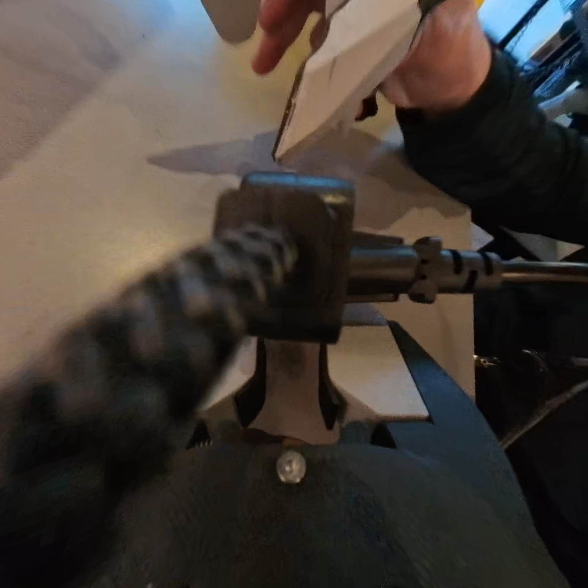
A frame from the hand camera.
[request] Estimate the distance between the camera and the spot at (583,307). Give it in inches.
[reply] 9.5 in
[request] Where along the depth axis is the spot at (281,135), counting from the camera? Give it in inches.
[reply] 3.3 in
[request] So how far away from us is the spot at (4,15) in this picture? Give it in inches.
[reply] 6.2 in
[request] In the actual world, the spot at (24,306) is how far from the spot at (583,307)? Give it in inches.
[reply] 16.9 in
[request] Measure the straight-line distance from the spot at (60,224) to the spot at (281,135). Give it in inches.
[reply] 5.3 in
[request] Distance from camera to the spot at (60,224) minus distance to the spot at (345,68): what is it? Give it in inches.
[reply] 2.1 in
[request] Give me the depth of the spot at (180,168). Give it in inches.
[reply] 6.6 in
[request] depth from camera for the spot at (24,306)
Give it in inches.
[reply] 4.7 in
